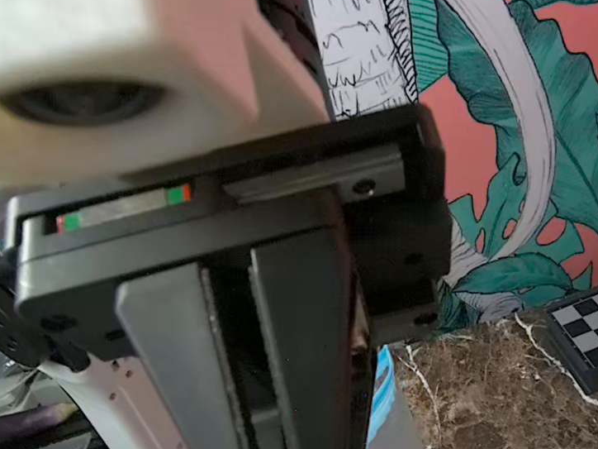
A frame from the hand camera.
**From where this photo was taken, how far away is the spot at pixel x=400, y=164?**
About 13.0cm

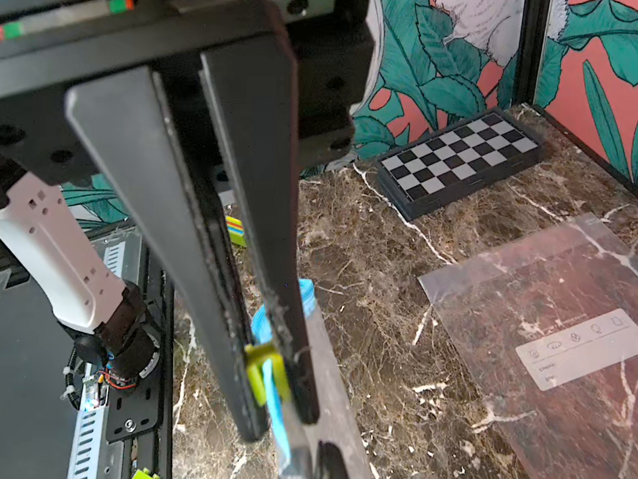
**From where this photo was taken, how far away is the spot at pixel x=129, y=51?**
About 9.1cm

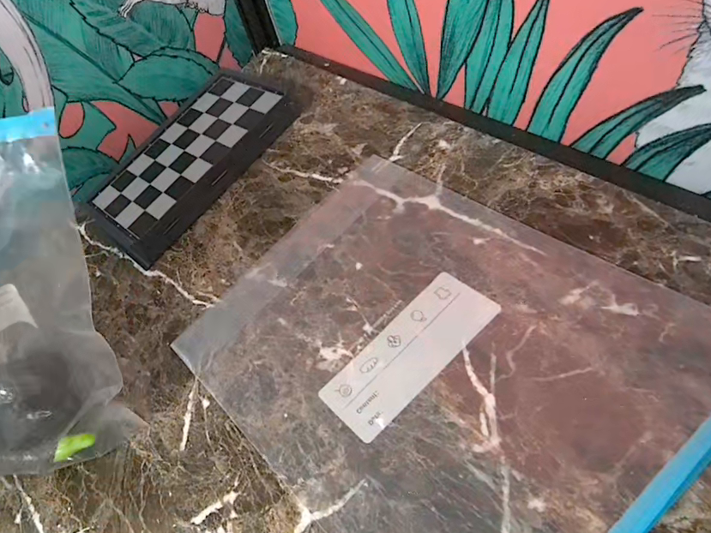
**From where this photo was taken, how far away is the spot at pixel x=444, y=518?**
About 40.3cm

